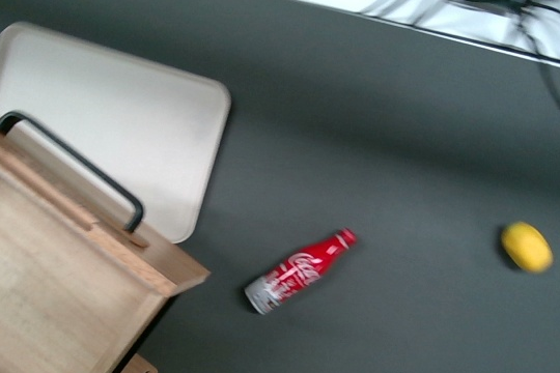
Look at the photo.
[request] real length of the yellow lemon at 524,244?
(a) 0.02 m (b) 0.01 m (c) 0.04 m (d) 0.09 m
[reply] (d)
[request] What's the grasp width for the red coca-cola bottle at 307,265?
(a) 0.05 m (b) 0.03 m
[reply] (a)
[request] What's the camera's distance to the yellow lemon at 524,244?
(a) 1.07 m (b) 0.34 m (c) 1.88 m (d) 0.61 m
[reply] (d)
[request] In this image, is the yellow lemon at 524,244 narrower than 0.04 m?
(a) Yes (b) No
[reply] (b)
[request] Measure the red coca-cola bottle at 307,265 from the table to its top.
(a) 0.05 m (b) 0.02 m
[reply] (a)
